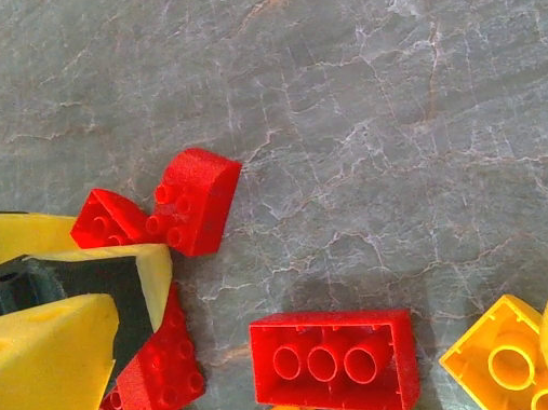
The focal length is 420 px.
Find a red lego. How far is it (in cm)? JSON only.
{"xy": [335, 360], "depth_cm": 15.6}
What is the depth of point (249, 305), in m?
0.203
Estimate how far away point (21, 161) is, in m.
0.307
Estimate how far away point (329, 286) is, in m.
0.184
